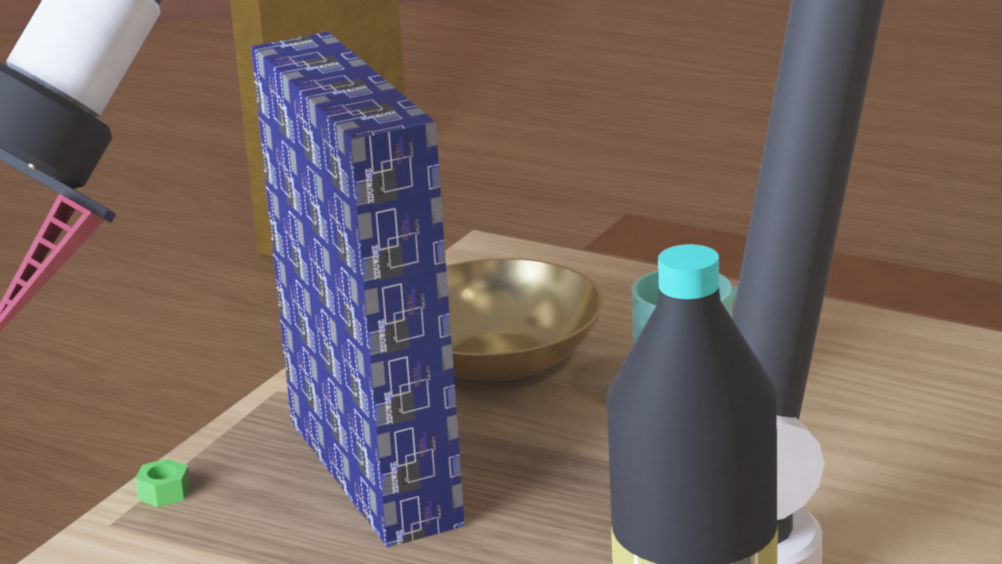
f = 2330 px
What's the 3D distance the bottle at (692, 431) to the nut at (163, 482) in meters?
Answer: It's about 0.53 meters.
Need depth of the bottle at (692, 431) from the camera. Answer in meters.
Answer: It's about 1.17 meters away.
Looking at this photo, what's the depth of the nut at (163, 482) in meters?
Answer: It's roughly 1.58 meters from the lens.
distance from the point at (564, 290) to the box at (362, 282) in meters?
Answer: Roughly 0.37 meters.
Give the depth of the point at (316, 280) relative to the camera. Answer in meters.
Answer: The point at (316, 280) sits about 1.54 meters away.
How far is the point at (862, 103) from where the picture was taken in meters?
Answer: Approximately 1.34 meters.
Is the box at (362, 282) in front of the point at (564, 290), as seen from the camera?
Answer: Yes
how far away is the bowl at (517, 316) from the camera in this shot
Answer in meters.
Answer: The depth is 1.80 meters.
